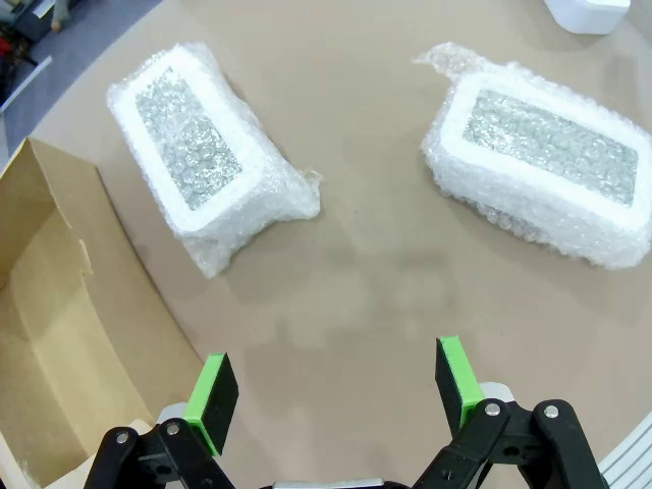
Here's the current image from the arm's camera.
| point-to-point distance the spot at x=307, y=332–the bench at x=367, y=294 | 49 mm |
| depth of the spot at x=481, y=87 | 195 mm |
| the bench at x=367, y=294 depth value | 245 mm |
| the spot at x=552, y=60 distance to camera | 238 mm |
